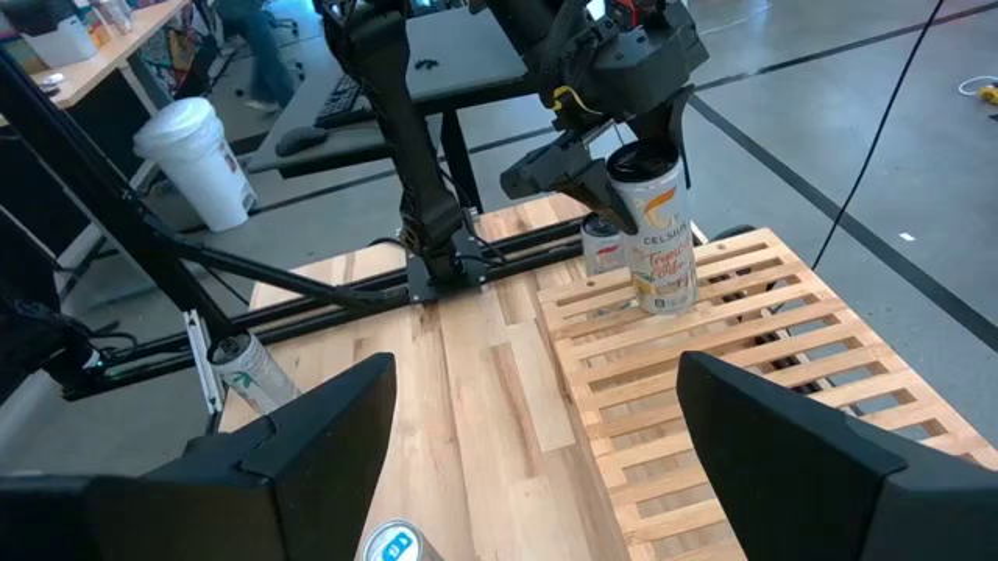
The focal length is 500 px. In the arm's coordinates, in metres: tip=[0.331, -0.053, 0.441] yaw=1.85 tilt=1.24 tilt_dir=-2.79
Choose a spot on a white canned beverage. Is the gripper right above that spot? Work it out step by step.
White canned beverage: at (646, 170)
Going straight down, the gripper lands: below the image
Gap right in the image ≈ 0.083 m
Gap up in the image ≈ 0.274 m
Image right, in the arm's axes = (cos(yaw), sin(yaw)) = (cos(1.85), sin(1.85)) = (-0.276, 0.961)
Image up, in the arm's axes = (-sin(yaw), cos(yaw)) = (-0.961, -0.276)
Move = gap right × image right + gap up × image up = 0.083 × (-0.276, 0.961) + 0.274 × (-0.961, -0.276) = (-0.286, 0.004) m
Target = tip + move = (0.331, -0.053) + (-0.286, 0.004) = (0.045, -0.049) m
Length of the move = √((-0.286)² + 0.004²) = 0.286 m
Lined up (within 0.02 m)? 0.286 ≥ 0.02, so no
